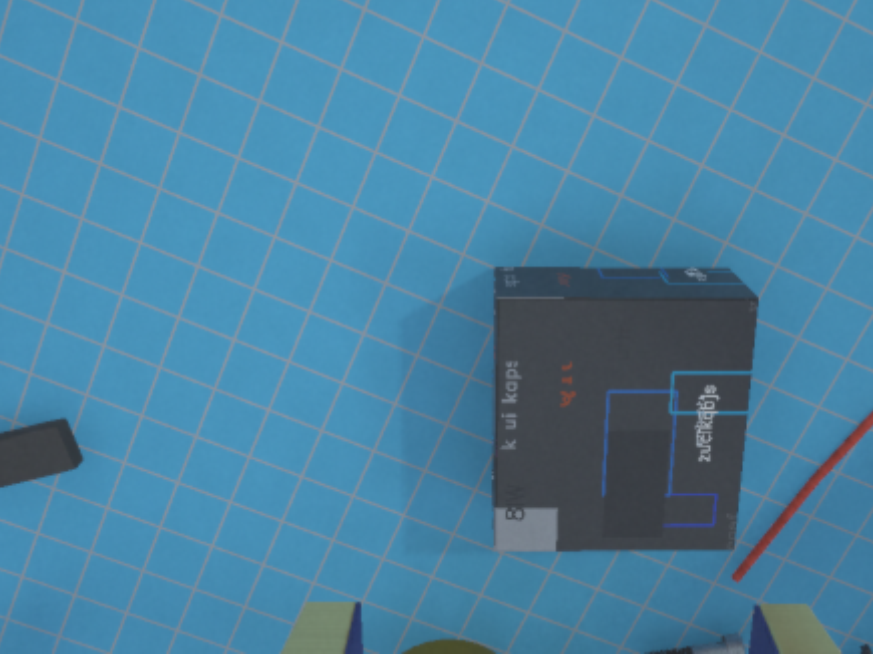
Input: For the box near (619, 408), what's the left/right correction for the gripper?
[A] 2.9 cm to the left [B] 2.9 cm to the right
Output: B
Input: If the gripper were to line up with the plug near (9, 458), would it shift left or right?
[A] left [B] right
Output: A
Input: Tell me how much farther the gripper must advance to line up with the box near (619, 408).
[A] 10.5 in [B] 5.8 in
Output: B
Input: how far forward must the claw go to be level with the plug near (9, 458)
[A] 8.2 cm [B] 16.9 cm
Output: B
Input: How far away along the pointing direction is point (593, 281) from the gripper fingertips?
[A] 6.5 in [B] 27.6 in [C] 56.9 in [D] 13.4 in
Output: A
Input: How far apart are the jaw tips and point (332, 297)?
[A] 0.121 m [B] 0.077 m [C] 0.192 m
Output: C
